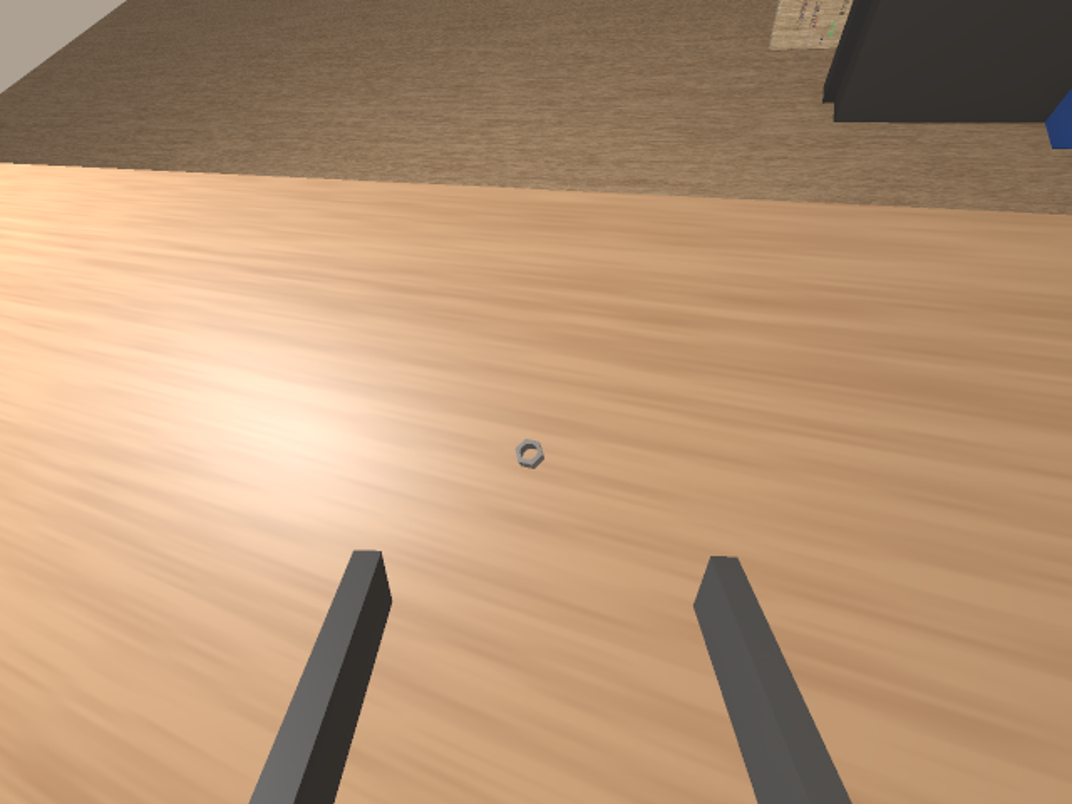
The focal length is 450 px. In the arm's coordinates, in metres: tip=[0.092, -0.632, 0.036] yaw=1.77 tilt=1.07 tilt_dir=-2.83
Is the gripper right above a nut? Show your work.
Nut: at (525, 448)
Spot straight below the gripper: (559, 590)
Offset right in the image ≈ -0.013 m
Offset up in the image ≈ 0.052 m
Image right, in the arm's axes = (cos(yaw), sin(yaw)) = (cos(1.77), sin(1.77)) = (-0.198, 0.980)
Image up, in the arm's axes = (-sin(yaw), cos(yaw)) = (-0.980, -0.198)
Move = offset right × image right + offset up × image up = -0.013 × (-0.198, 0.980) + 0.052 × (-0.980, -0.198) = (-0.048, -0.023) m
New position = tip + move = (0.092, -0.632) + (-0.048, -0.023) = (0.044, -0.655) m
Length of the move = √((-0.048)² + (-0.023)²) = 0.053 m
Lined up (within 0.02 m)? 0.053 ≥ 0.02, so no
